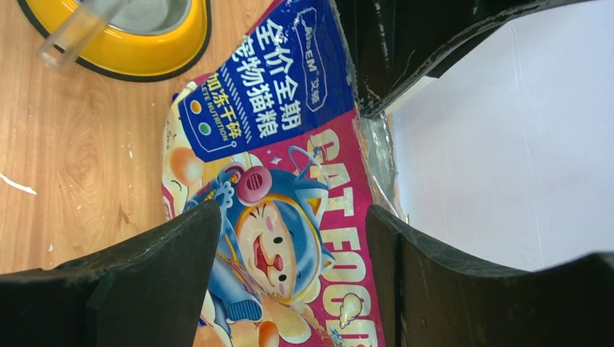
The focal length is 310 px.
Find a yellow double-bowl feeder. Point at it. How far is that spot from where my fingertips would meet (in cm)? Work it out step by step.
Where the fingertips would meet: at (291, 209), depth ≈ 14.9 cm
Yellow double-bowl feeder: at (143, 46), depth ≈ 36.2 cm
Ahead = object depth - fingertip depth = 36.2 - 14.9 = 21.3 cm
Right of the fingertips ≈ -18.2 cm
Down from the fingertips ≈ -16.5 cm
Total distance = √(ahead² + right² + down²) = √(21.3² + (-18.2)² + (-16.5)²) = 32.5 cm
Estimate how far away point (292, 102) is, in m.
0.228
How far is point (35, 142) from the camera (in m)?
0.323
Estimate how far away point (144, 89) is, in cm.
39.2
